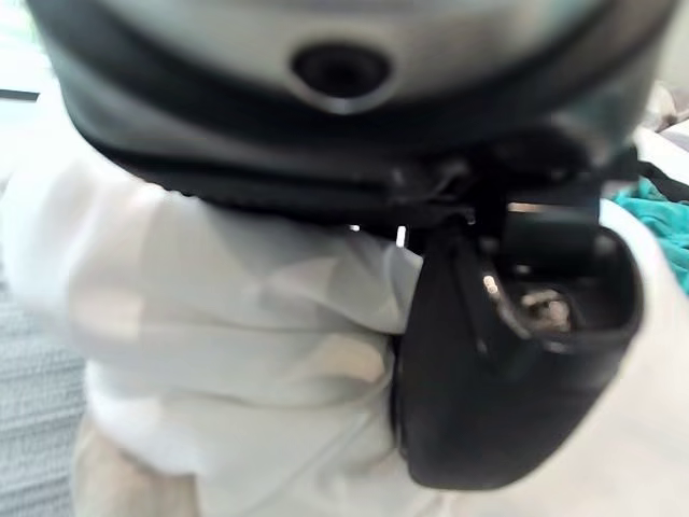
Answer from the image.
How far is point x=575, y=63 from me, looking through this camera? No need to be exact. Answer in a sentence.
I'd estimate 0.04 metres.

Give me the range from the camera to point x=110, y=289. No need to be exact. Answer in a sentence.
The camera is 0.09 metres from point x=110, y=289.

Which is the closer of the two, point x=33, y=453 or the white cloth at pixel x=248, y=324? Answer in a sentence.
That would be the white cloth at pixel x=248, y=324.

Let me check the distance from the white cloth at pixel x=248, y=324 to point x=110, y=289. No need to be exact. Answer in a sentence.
I'd say 0.04 metres.

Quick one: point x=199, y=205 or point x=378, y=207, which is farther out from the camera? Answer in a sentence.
Point x=199, y=205 is farther.

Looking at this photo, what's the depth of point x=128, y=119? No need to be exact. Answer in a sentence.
The depth is 0.05 metres.

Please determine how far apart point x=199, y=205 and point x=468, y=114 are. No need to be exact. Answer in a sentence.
I'd say 0.07 metres.

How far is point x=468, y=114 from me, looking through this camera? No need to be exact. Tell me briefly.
Somewhere near 0.05 metres.

